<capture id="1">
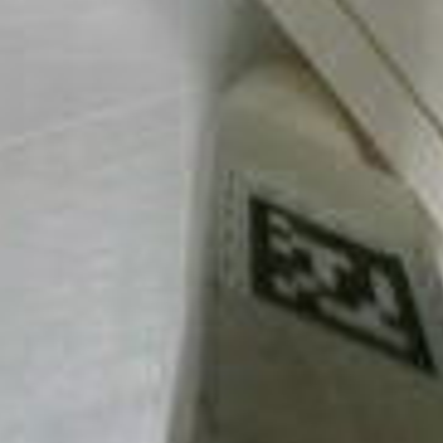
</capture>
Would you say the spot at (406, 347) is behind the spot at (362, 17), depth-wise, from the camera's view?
No.
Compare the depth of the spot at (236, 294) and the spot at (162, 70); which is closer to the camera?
The spot at (236, 294).
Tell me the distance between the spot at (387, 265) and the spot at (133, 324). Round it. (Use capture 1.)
Approximately 7 cm.
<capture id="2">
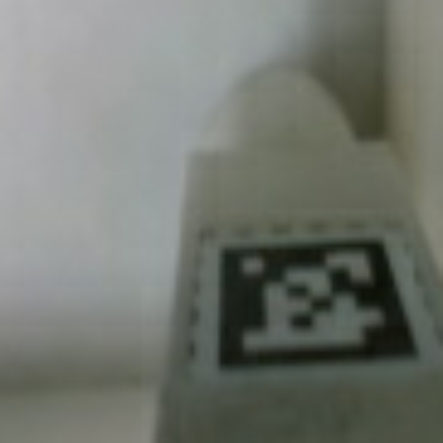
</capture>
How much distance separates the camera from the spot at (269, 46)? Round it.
Approximately 14 cm.
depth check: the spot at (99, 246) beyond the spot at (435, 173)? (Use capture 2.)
Yes.
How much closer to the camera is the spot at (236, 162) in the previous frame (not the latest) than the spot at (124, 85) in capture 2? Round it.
4 cm.
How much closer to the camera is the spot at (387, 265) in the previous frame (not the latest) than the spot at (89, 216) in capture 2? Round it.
5 cm.
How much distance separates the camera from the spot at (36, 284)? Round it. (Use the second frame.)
Approximately 15 cm.
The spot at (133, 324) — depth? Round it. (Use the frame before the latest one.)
Approximately 15 cm.
